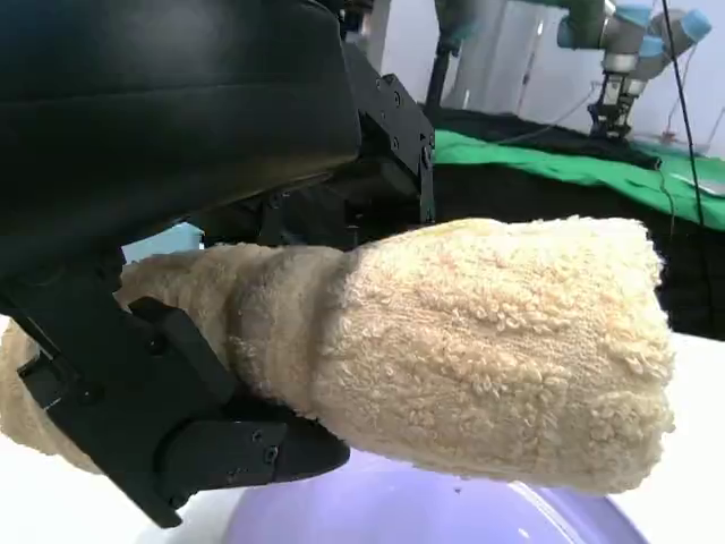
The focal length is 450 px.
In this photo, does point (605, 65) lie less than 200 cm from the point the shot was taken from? Yes
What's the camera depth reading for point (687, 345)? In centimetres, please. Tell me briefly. That's 44.0 cm.
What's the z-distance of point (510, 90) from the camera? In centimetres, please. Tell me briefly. It's 164.4 cm away.
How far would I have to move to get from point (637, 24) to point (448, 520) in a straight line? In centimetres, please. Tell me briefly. Just about 111.9 cm.
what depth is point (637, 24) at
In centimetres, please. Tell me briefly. I'd estimate 94.8 cm.
